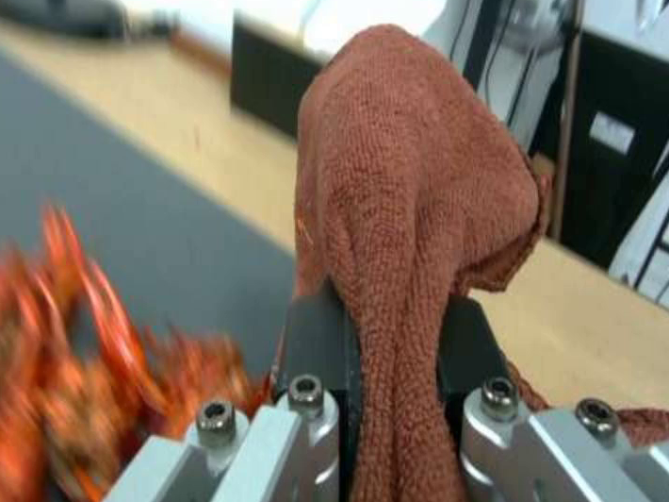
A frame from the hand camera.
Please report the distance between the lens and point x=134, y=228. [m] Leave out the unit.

0.328

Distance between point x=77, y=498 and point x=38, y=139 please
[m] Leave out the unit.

0.300

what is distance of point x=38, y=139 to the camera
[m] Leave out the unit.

0.383

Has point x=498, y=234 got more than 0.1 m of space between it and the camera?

Yes.

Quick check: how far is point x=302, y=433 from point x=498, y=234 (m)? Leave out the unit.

0.082

